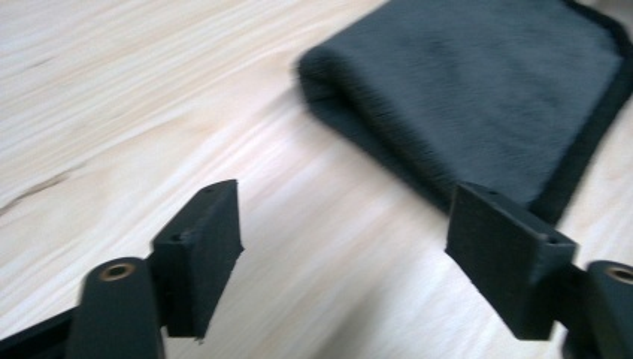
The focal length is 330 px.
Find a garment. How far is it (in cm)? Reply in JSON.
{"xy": [474, 89], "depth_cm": 18.0}
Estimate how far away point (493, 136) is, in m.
0.168
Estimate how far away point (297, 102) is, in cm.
18.7
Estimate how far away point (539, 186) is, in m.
0.159
